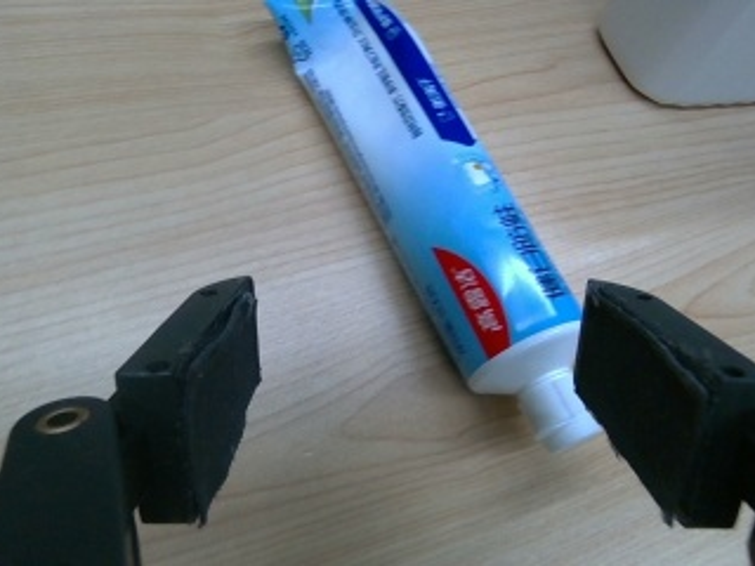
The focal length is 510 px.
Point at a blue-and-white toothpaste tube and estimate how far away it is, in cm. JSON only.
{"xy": [494, 291], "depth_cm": 13.6}
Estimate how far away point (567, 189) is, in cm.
20.3
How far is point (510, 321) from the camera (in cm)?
13.2
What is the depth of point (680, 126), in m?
0.229
